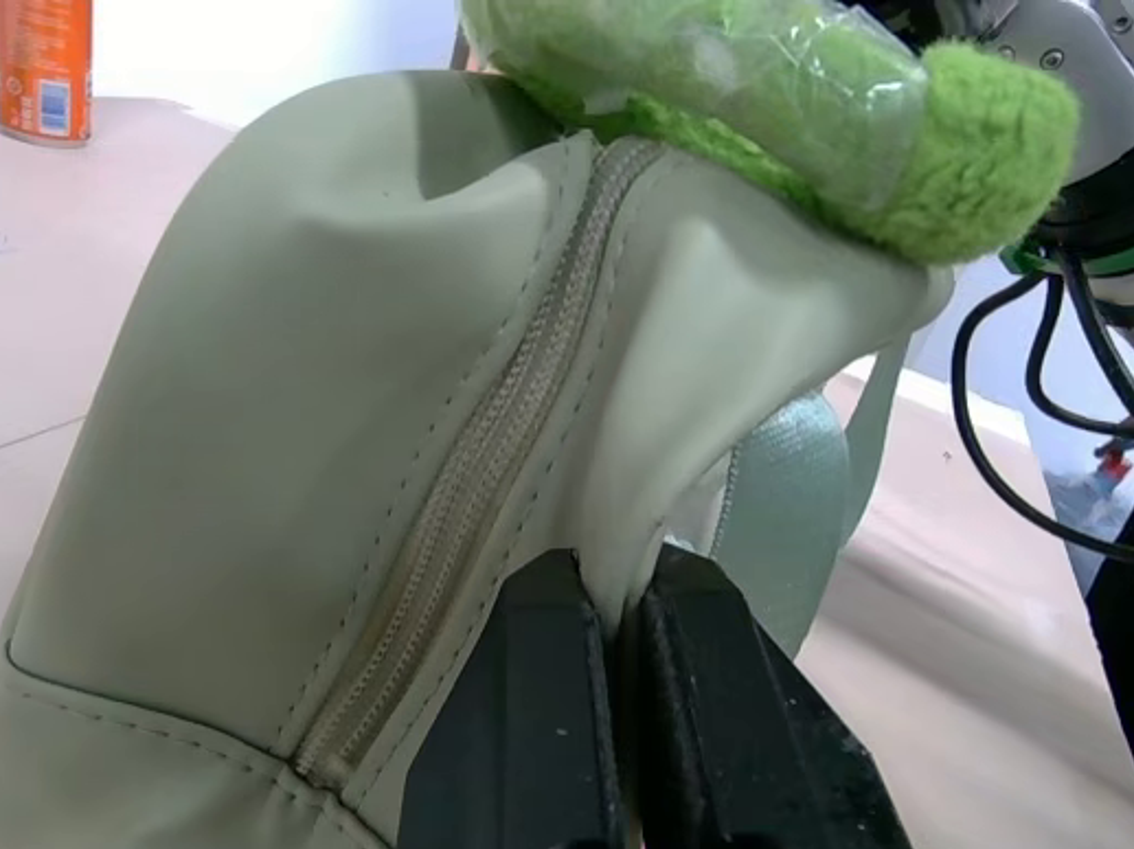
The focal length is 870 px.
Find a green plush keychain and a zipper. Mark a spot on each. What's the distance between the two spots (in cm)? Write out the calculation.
Green plush keychain: at (935, 159), depth: about 9.4 cm
Zipper: at (483, 466), depth: about 10.6 cm
Difference across the image: about 6.0 cm
Depth difference = 10.6 - 9.4 = 1.2 cm
Straight-line distance = sqrt(difference across the image^2 + depth difference^2) = sqrt(6.0^2 + 1.2^2) = 6.1 cm
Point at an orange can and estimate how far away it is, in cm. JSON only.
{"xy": [38, 34], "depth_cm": 54.1}
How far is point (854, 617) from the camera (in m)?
0.358
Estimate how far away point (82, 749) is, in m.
0.120
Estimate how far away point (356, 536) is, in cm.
11.1
